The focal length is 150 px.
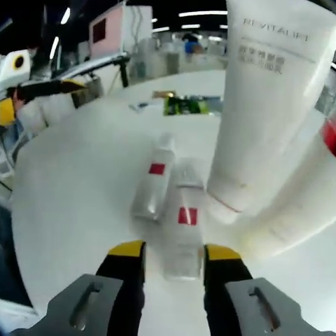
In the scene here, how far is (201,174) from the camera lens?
0.586 ft

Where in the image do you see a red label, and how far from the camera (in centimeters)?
(188, 216), 11.5 centimeters

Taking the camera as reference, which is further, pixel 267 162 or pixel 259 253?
pixel 259 253

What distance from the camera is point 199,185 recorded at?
0.136 m

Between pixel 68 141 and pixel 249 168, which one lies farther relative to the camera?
pixel 68 141

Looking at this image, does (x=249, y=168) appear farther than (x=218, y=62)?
No

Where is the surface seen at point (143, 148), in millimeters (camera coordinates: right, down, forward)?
(-37, -29, 218)

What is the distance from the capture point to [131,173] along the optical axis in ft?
0.607

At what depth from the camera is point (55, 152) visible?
0.231 meters

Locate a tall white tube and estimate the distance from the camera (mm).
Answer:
(270, 105), 52 mm

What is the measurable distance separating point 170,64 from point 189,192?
3567 mm

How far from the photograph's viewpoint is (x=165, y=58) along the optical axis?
8.933ft

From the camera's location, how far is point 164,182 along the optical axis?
140 millimetres

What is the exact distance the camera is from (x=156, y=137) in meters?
0.236

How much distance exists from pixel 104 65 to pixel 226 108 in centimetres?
55.9

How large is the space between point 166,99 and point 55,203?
0.335 m

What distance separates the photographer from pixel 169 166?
0.502 feet

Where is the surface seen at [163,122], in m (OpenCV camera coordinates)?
(-0.009, -0.084, 0.269)

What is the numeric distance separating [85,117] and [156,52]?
3562 millimetres

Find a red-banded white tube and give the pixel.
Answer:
(322, 186)

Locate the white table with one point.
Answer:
[66,203]
